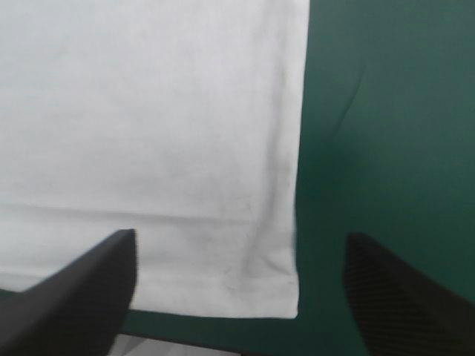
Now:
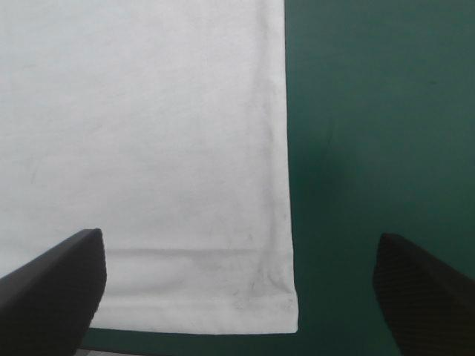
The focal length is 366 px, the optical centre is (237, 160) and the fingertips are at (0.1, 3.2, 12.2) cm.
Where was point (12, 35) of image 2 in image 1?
out of view
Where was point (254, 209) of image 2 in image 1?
[255, 172]
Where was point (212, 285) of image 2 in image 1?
[201, 260]
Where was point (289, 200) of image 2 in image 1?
[296, 167]
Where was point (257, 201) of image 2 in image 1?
[258, 162]
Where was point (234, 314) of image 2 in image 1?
[225, 295]
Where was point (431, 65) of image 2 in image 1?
out of view
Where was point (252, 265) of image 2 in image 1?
[249, 239]
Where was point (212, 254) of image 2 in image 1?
[202, 223]
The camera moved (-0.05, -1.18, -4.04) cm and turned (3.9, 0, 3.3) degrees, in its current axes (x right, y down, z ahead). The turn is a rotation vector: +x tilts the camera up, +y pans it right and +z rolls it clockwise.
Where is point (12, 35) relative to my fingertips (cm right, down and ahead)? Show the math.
Same point in image 1: out of view, so can't triangulate
Depth by eye ≈ 21.6 cm
Right of the camera ≈ -13.1 cm
Down from the camera ≈ -7.3 cm
Offset = (right, down, depth) − fingertips = (-13.1, -7.3, 21.6) − (0.1, 3.2, 12.2) = (-13.2, -10.5, 9.4) cm
Would closing now pinch that exact spot? no
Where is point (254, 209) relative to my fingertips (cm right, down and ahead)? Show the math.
Same point in image 1: (255, 172)
Lens distortion: small
Corrected for the turn = (255, 172) rotated by (-3.9, 0, -3.3) degrees = (256, 196)
Parallax in y = 196 − 209 = -13 px
Pixels from centre = 196 − 160 = 36 px
Depth = (focal length × move down − pixels from centre × move ahead) ÷ parallax = (366 × (-1.18) − 36 × (-4.04)) ÷ (-13) = (-431.88 − (-145.44)) ÷ (-13) = -286.44 ÷ (-13) = 22.0 cm
Right of the camera = (x − centre x) × depth ÷ focal length = (254 − 237) × 22.0 ÷ 366 = 1.0 cm
Down from the camera = (y − centre y) × depth ÷ focal length = (209 − 160) × 22.0 ÷ 366 = 2.9 cm
Offset = (right, down, depth) − fingertips = (1.0, 2.9, 22.0) − (0.1, 3.2, 12.2) = (0.9, -0.3, 9.8) cm
Would closing now pinch that exact spot? no
